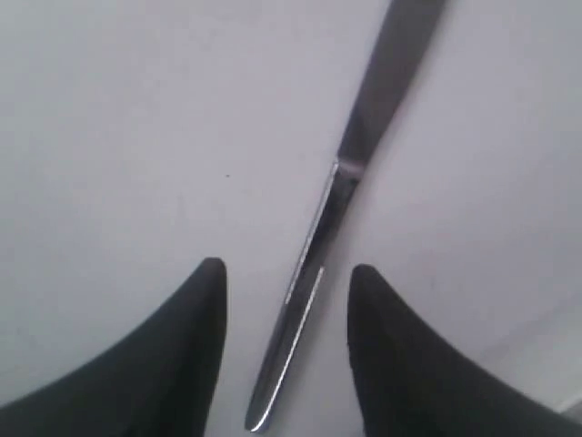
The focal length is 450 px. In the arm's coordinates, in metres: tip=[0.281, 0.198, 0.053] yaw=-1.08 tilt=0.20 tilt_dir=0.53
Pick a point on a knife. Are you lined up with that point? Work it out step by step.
Knife: pixel (411, 20)
Spot straight below the gripper: (287, 257)
Error right in the picture: about 0.042 m
Error up in the picture: about 0.089 m
Picture right, in the arm's axes = (cos(yaw), sin(yaw)) = (cos(-1.08), sin(-1.08)) = (0.471, -0.882)
Picture up, in the arm's axes = (-sin(yaw), cos(yaw)) = (0.882, 0.471)
Move = error right * picture right + error up * picture up = 0.042 * (0.471, -0.882) + 0.089 * (0.882, 0.471) = (0.098, 0.005) m
New position = tip + move = (0.281, 0.198) + (0.098, 0.005) = (0.379, 0.203) m
Length of the move = sqrt(0.098^2 + 0.005^2) = 0.098 m
Lined up (within 0.02 m)? 0.098 >= 0.02, so no
